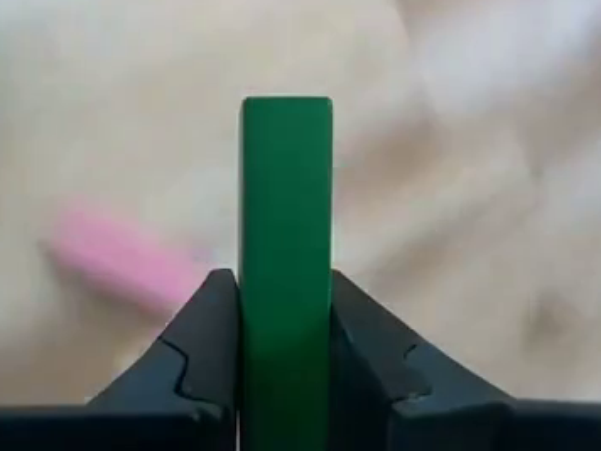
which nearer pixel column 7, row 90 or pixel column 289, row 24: Pixel column 7, row 90
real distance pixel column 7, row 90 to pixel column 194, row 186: 9.8 centimeters
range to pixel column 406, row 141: 33.1 centimeters
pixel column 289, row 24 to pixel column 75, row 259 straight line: 17.7 centimeters
